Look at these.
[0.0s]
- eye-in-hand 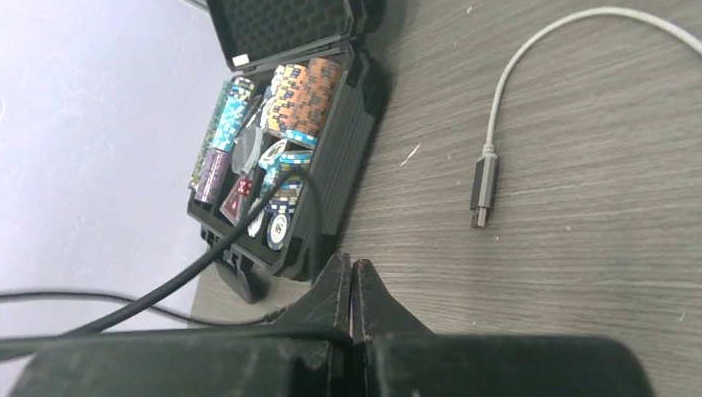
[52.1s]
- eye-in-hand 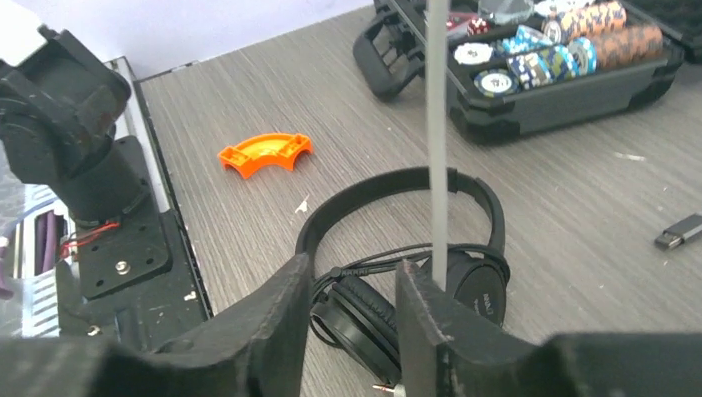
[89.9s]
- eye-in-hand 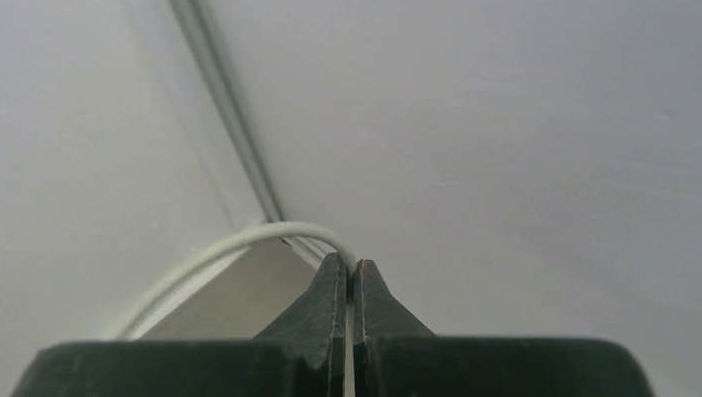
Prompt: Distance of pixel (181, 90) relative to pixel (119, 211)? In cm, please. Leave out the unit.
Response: 16.5

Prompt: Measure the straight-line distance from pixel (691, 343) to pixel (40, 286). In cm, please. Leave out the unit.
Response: 62.0

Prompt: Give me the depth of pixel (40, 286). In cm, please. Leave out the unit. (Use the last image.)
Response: 50.1

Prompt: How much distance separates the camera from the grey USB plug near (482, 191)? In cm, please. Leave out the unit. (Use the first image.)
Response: 26.7

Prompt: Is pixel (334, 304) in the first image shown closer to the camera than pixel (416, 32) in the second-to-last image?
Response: yes

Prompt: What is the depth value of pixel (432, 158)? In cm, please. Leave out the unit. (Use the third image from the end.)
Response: 33.0

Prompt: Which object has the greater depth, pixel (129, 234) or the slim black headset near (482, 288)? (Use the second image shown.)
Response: pixel (129, 234)

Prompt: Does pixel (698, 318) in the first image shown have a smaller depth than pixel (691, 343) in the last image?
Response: yes

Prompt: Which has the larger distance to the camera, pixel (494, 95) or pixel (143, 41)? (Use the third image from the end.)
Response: pixel (143, 41)

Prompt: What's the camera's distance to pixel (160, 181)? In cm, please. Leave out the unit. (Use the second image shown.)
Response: 42.9

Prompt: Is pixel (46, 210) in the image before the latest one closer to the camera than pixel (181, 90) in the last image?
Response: yes

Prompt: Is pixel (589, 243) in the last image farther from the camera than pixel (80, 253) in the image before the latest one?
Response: no

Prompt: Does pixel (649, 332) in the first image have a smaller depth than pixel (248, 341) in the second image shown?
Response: no

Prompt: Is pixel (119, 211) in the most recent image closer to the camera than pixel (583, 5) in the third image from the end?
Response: no

